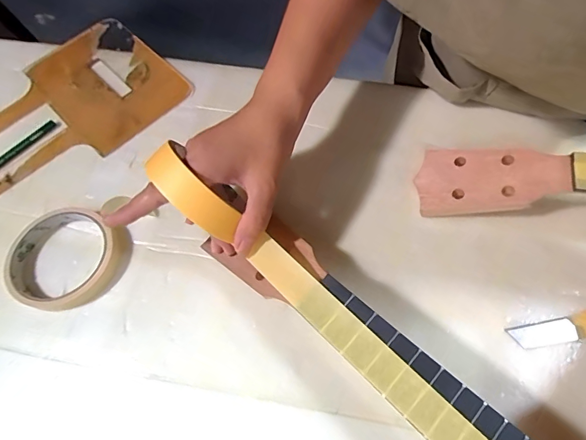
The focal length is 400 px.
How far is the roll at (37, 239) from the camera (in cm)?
35.4
